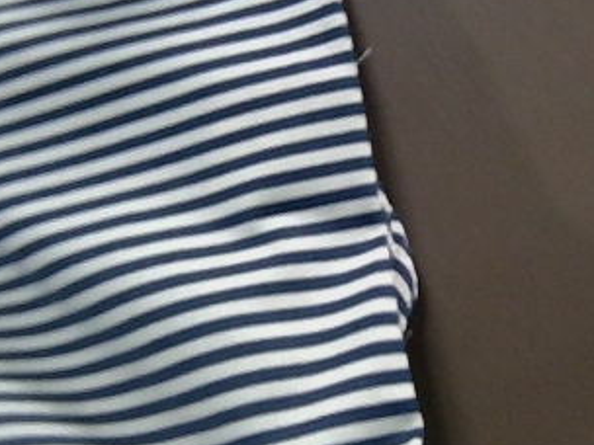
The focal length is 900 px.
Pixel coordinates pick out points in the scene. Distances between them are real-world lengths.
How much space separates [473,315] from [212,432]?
0.233 ft

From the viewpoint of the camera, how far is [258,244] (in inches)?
9.08

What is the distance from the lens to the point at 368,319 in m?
0.22

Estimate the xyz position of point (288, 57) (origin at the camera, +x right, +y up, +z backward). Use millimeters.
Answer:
(-2, 41, -229)

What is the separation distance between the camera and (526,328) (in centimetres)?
21.7

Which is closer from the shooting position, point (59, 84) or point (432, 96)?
point (432, 96)

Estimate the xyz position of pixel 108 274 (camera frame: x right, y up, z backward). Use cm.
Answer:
(-4.7, -1.3, -23.3)

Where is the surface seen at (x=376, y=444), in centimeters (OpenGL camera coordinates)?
(1.9, -5.4, -21.7)

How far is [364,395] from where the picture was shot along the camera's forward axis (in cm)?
21.8

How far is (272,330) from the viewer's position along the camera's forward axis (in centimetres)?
22.4

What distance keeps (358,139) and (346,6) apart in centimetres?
3.3

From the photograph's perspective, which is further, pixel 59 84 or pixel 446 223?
pixel 59 84

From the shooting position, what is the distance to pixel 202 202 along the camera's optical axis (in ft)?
0.77

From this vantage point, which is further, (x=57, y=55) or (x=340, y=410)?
(x=57, y=55)

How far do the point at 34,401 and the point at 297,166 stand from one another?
0.299 feet

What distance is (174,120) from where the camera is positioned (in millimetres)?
236

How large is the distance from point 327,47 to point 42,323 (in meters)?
0.10

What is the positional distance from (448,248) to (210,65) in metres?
0.08

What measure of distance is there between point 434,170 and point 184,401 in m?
0.09

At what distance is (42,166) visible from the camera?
0.24 meters

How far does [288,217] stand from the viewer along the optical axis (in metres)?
0.23
